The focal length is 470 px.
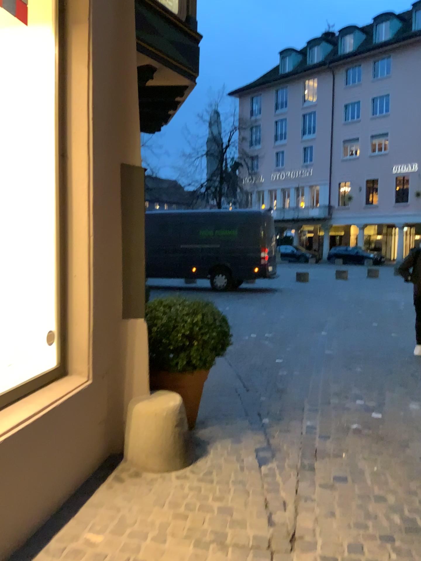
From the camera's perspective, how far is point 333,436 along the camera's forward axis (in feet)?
11.4

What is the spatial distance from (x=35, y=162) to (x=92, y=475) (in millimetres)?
1833

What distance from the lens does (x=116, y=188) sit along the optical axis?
2.89 metres

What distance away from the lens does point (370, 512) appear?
2438 millimetres

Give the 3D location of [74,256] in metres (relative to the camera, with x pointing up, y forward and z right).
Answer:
(0.10, 2.63, -0.76)

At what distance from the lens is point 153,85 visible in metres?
4.55

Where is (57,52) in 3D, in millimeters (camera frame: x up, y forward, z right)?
(1200, 2531, -825)

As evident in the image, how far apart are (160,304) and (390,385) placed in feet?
8.54

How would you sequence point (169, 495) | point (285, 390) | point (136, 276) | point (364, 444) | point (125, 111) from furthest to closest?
1. point (285, 390)
2. point (364, 444)
3. point (136, 276)
4. point (125, 111)
5. point (169, 495)

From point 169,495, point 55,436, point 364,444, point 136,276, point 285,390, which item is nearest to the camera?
point 55,436

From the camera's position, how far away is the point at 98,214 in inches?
108

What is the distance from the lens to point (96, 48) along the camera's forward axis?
264cm

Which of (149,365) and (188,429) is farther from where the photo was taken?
(149,365)

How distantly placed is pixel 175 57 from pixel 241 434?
11.2 ft

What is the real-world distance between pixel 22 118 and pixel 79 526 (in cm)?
214

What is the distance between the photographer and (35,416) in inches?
85.6

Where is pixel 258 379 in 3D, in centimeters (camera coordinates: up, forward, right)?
(-110, 489, 51)

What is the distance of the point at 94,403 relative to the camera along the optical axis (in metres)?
2.77

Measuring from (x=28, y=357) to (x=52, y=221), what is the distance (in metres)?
0.78

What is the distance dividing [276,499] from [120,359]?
4.07ft

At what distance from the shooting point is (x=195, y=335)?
11.1 feet

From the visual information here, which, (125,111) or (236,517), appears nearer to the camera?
(236,517)
